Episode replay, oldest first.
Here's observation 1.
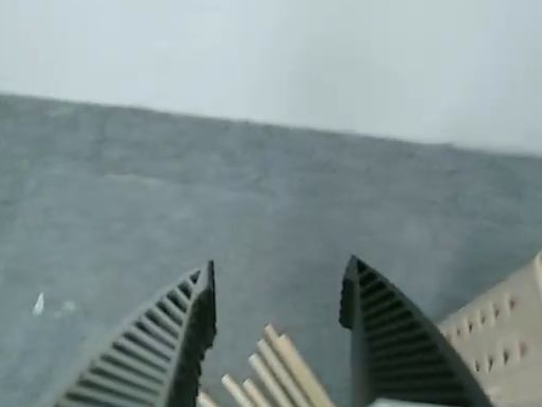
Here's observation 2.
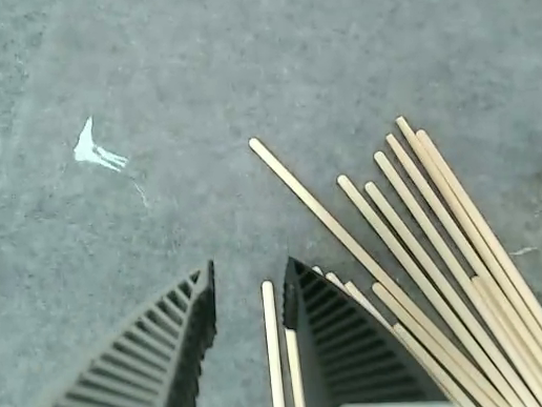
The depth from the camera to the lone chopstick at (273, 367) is 24cm.
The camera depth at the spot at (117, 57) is 28cm.
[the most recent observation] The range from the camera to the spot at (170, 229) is 26cm.
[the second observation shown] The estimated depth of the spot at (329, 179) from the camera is 27cm.
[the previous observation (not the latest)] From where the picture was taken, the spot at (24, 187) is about 41cm away.
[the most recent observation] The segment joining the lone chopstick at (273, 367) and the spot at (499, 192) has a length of 16cm.
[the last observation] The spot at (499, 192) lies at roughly 28cm from the camera.
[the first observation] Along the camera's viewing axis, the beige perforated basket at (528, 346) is 26cm out.
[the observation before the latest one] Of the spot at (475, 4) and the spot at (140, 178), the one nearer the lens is the spot at (475, 4).
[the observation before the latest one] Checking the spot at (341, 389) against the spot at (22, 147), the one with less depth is the spot at (341, 389).
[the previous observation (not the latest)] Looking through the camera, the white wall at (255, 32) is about 40cm away.
